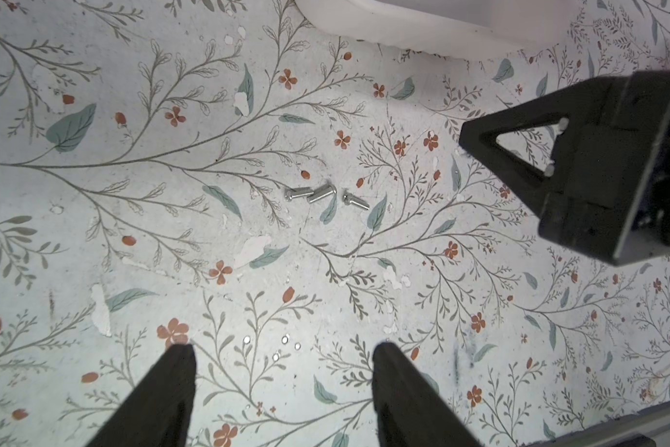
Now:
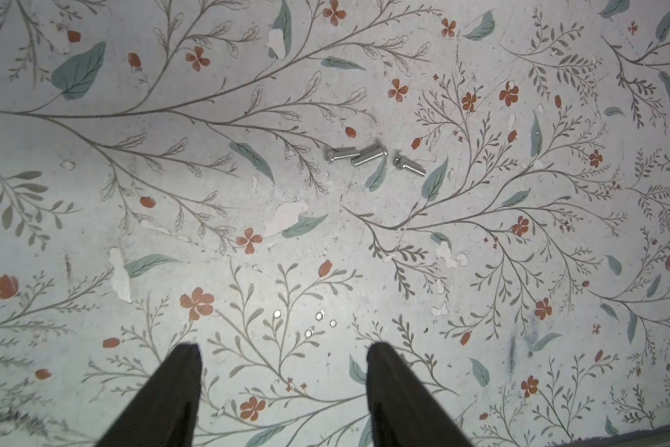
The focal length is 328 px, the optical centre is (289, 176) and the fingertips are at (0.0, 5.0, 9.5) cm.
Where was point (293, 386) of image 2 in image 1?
[263, 410]
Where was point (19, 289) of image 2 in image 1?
[2, 328]
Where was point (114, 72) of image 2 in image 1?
[102, 128]
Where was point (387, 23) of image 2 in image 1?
[330, 87]
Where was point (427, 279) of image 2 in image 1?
[377, 300]
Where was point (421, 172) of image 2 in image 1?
[366, 206]
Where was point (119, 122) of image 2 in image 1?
[105, 170]
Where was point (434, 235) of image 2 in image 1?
[380, 261]
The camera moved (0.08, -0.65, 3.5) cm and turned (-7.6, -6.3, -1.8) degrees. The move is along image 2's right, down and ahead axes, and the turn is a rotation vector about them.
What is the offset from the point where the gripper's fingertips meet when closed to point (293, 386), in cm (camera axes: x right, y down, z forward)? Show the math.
In image 1: (263, 410)
Lens distortion: small
Without the rotation = (263, 410) rotated by (7.6, 6.3, 1.8) degrees = (294, 349)
Shift in y = 349 - 386 = -37 px
Pixels from centre = 349 - 176 = 173 px
Depth = (focal length * move down - pixels from centre * move ahead) / shift = (328 * (-0.65) - 173 * 3.5) / (-37) = (-213.2 - 605.5) / (-37) = -818.7 / (-37) = 22.1 cm
Right of the camera ≈ 0.3 cm
Down from the camera ≈ 13.3 cm
Offset = (right, down, depth) - fingertips = (0.3, 13.3, 22.1) - (0.0, 5.0, 9.5) = (0.3, 8.3, 12.6) cm
Between the fingers? no
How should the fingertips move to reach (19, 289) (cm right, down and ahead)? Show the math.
In image 1: (2, 328)
Lens distortion: small
Without the rotation = (2, 328) rotated by (7.6, 6.3, 1.8) degrees = (68, 261)
Shift in x = 68 - 19 = 49 px
Pixels from centre = 68 - 289 = -221 px
Depth = (focal length * move right - pixels from centre * move ahead) / shift = (328 * 0.08 - (-221) * 3.5) / 49 = (26.24 - (-773.5)) / 49 = 799.74 / 49 = 16.3 cm
Right of the camera ≈ -13.4 cm
Down from the camera ≈ 5.3 cm
Offset = (right, down, depth) - fingertips = (-13.4, 5.3, 16.3) - (0.0, 5.0, 9.5) = (-13.4, 0.3, 6.8) cm
Between the fingers? no
